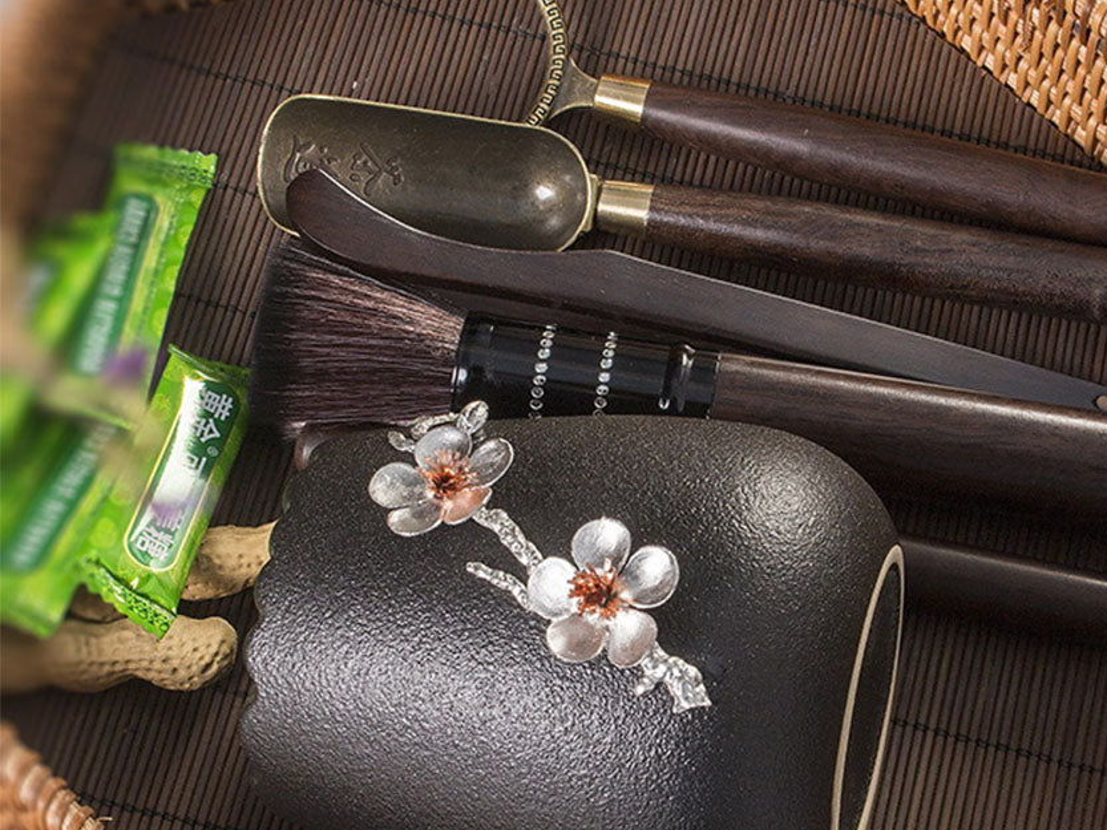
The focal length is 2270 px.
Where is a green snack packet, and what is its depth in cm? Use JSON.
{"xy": [166, 490], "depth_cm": 38.1}
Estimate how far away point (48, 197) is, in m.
0.312
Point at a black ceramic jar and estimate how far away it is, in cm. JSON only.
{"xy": [573, 741], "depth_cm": 34.0}
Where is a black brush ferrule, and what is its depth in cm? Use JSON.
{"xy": [577, 372], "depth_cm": 38.9}
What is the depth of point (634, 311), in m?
0.405
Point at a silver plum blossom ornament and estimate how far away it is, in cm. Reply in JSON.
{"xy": [550, 584], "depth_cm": 34.5}
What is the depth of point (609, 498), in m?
0.351
